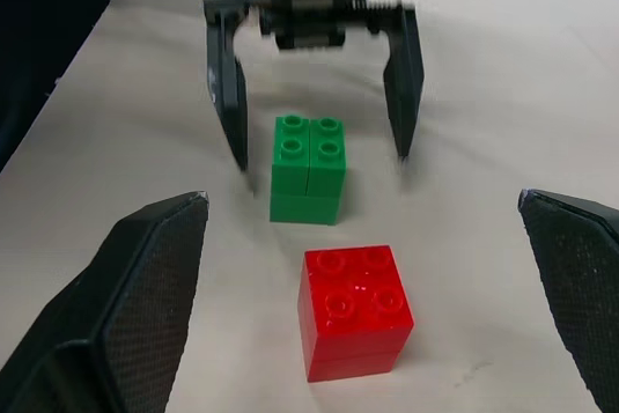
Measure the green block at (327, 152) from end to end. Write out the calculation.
Actual size ≈ 3.7 cm
Edge pixels: (325, 197), (329, 119)
Size in the image = sqrt((329 - 325)^2 + (197 - 119)^2) = 78 px
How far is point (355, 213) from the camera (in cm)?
21.9
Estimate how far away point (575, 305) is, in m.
0.080
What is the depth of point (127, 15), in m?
0.333
